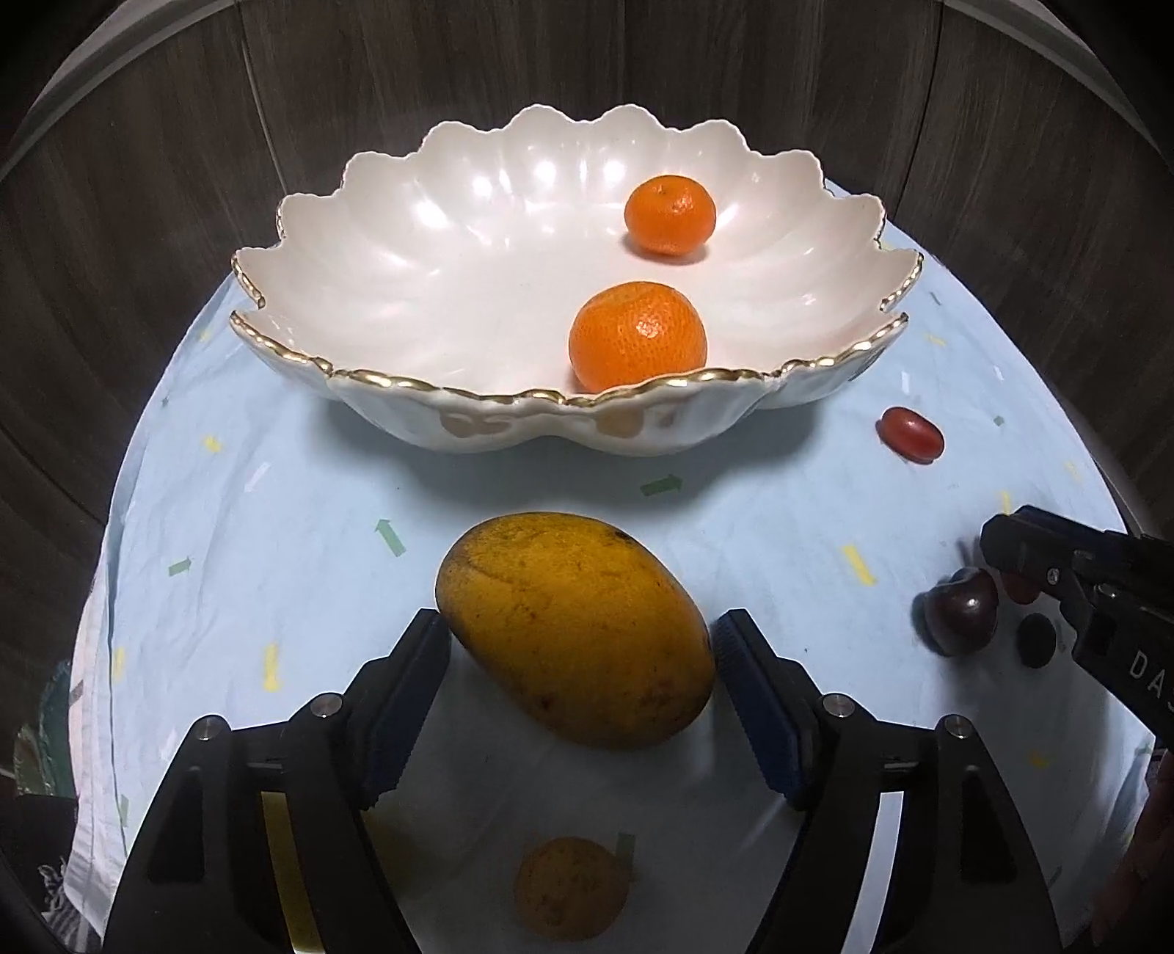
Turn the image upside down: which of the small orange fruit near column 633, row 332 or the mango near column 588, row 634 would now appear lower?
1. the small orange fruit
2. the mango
1. the small orange fruit
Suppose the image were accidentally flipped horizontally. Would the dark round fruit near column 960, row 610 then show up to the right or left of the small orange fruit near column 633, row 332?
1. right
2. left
2. left
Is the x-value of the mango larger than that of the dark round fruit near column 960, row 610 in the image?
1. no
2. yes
1. no
